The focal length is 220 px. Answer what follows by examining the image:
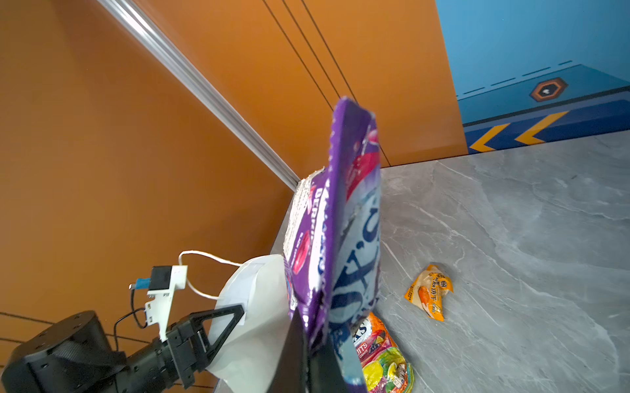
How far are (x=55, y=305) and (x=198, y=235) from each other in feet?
0.980

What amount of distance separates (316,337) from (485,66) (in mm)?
549

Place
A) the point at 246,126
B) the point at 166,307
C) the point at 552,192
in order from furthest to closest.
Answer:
the point at 246,126
the point at 552,192
the point at 166,307

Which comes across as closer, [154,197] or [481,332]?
[481,332]

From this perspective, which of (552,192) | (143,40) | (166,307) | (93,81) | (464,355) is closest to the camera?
(166,307)

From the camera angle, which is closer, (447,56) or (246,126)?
(447,56)

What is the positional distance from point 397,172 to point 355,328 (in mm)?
633

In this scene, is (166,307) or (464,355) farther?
(464,355)

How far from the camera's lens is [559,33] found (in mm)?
349

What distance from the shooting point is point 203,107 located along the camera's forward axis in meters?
0.710

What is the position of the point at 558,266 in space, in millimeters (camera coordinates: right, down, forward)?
(401, 111, 353)

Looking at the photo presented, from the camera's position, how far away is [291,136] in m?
0.762

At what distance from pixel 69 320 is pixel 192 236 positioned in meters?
0.406

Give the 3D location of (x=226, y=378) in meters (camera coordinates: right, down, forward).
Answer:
(-0.111, 0.238, 0.302)

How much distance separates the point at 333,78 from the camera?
1.768 ft

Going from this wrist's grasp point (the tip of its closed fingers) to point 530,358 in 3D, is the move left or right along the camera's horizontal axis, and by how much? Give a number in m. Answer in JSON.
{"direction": "right", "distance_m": 0.321}

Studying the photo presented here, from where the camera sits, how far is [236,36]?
1.758 ft

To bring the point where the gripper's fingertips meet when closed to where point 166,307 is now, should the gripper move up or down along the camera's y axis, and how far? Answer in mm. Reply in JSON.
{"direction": "down", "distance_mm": 98}

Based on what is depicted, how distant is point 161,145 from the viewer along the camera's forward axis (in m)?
0.614

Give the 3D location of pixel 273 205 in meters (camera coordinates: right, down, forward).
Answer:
(-0.140, 0.051, 0.891)

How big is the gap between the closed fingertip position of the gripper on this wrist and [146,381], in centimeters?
30.7

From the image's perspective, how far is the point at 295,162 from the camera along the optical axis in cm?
87.9

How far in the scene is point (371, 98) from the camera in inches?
21.52

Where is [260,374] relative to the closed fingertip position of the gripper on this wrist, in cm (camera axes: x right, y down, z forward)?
(-7.2, 20.3, 23.3)

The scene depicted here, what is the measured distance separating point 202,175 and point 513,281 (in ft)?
2.534

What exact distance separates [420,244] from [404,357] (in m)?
0.211

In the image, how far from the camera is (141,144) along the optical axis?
57.8 centimetres
